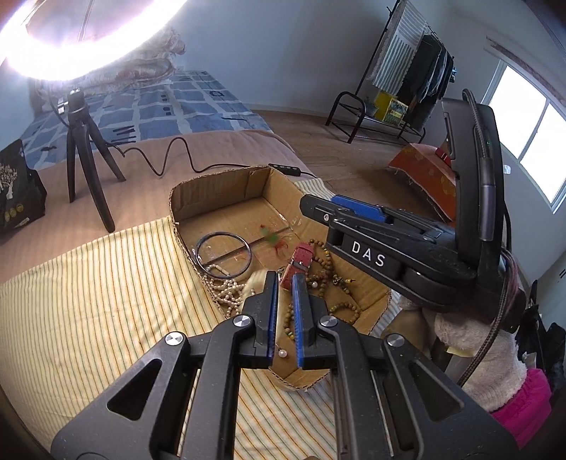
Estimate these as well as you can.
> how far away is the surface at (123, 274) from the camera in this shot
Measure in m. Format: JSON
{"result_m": 0.2}
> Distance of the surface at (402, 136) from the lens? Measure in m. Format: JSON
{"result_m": 2.6}
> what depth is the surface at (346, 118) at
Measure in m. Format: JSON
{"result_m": 2.1}
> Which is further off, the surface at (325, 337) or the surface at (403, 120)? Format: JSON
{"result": "surface at (403, 120)"}
